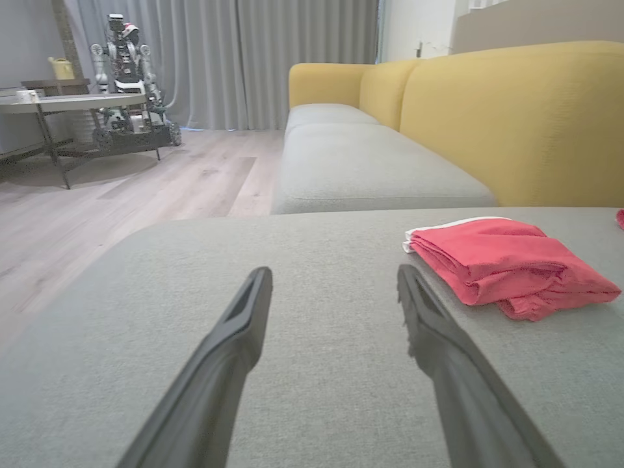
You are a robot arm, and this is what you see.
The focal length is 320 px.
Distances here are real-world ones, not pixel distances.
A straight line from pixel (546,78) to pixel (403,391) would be 77 centimetres long.
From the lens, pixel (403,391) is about 25 centimetres away.
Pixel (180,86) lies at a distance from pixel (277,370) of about 382 centimetres.
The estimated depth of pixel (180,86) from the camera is 341 centimetres.
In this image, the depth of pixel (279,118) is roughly 358 centimetres.
